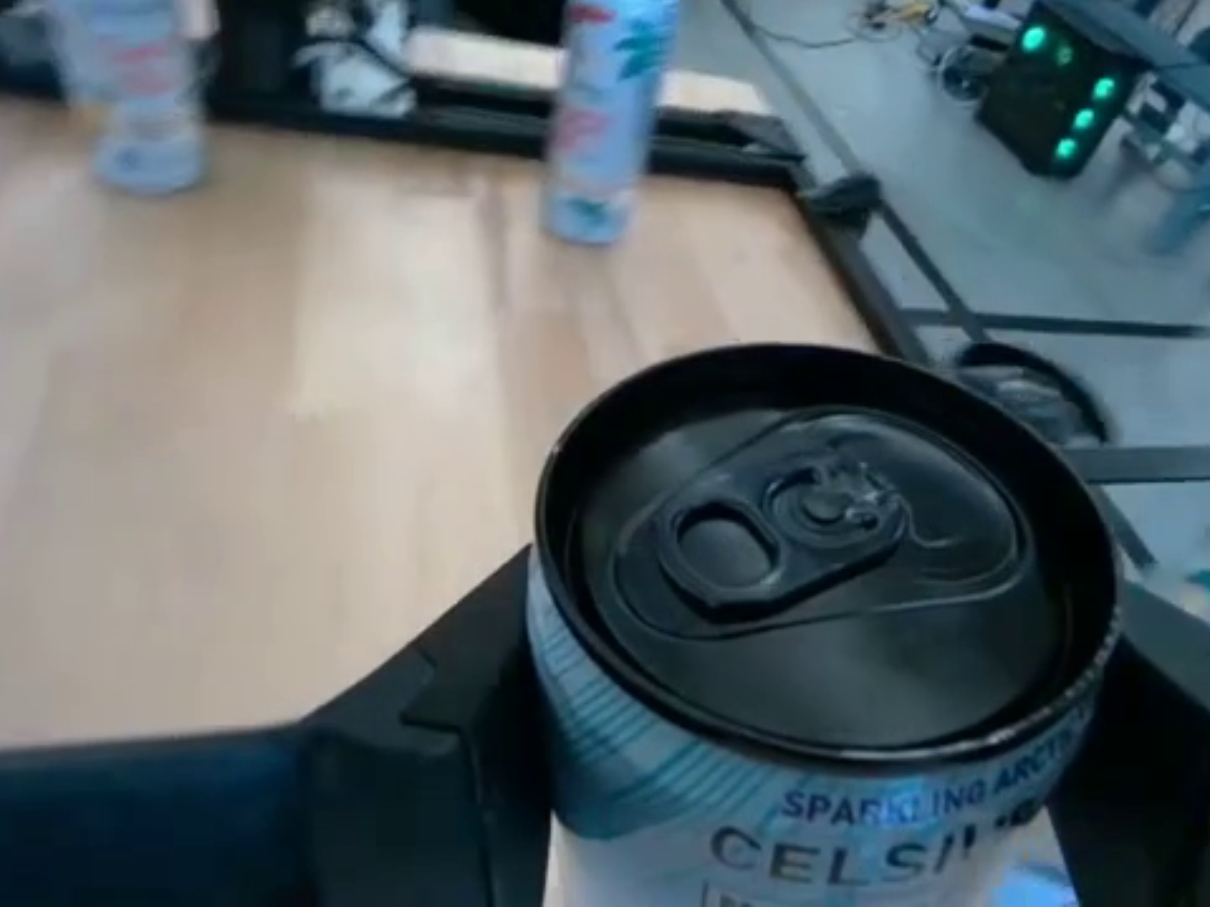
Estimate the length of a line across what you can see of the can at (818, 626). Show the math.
True size ≈ 5.6 cm
Edge pixels: (529, 626), (1120, 626)
Size in pixels = 1120 − 529 = 591 px
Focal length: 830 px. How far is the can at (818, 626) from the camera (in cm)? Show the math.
Distance from the camera = focal length × true size ÷ size in pixels = 830 × 5.6 ÷ 591 = 7.9 cm
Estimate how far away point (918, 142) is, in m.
3.067
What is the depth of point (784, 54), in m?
3.289
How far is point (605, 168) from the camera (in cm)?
48.2
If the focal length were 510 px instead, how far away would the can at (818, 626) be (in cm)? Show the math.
Distance from the camera = focal length × true size ÷ size in pixels = 510 × 5.6 ÷ 591 = 4.8 cm
